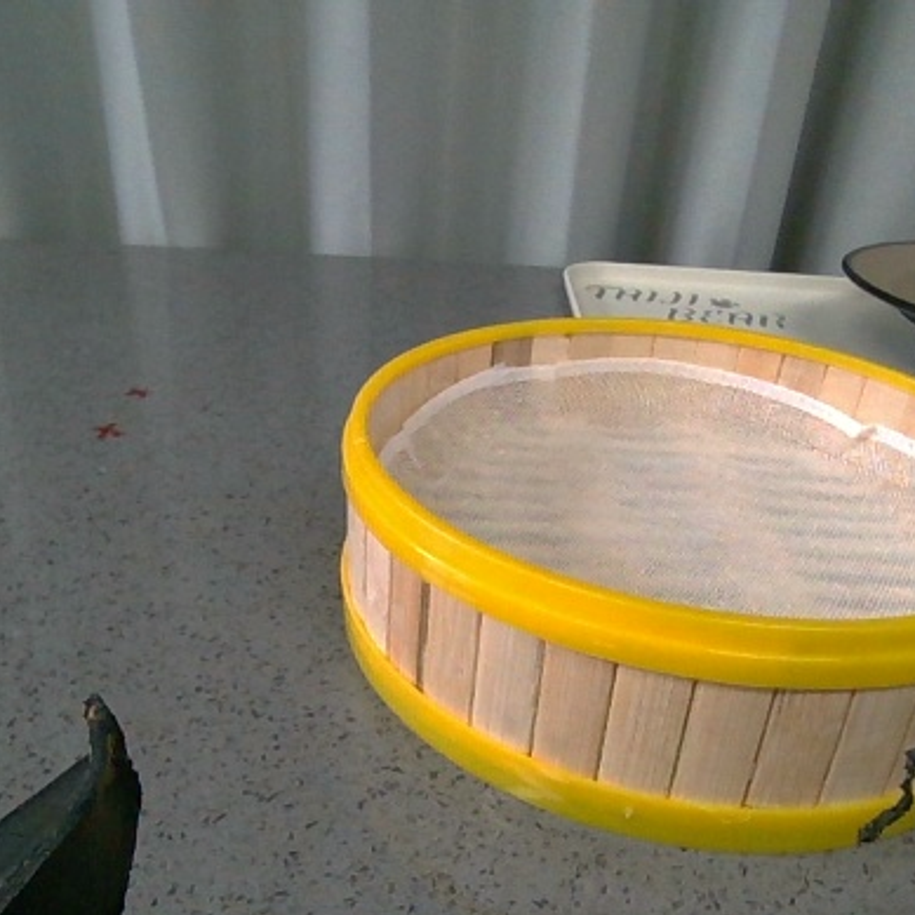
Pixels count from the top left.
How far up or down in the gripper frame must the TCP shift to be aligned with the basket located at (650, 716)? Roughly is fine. 67 millimetres down
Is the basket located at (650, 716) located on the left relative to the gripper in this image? Nope
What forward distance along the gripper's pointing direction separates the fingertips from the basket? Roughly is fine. About 95 millimetres
